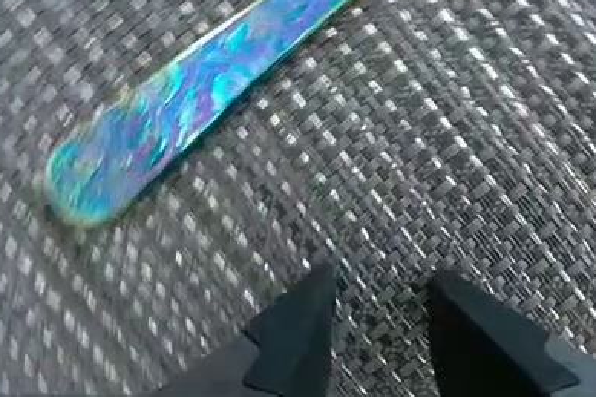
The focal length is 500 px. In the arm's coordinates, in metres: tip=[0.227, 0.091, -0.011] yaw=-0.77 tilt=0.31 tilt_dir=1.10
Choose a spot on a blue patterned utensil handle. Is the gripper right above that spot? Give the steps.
Blue patterned utensil handle: pixel (225, 75)
Where the gripper would land: (397, 297)
Error right in the picture ~ -0.038 m
Error up in the picture ~ 0.048 m
Picture right, in the arm's axes = (cos(yaw), sin(yaw)) = (cos(-0.77), sin(-0.77)) = (0.718, -0.696)
Picture up, in the arm's axes = (-sin(yaw), cos(yaw)) = (0.696, 0.718)
Move = error right * picture right + error up * picture up = -0.038 * (0.718, -0.696) + 0.048 * (0.696, 0.718) = (0.006, 0.061) m
New position = tip + move = (0.227, 0.091) + (0.006, 0.061) = (0.233, 0.152) m
Distance to move = sqrt(0.006**2 + 0.061**2) = 0.061 m
Lined up (within 0.02 m)? 0.061 >= 0.02, so no
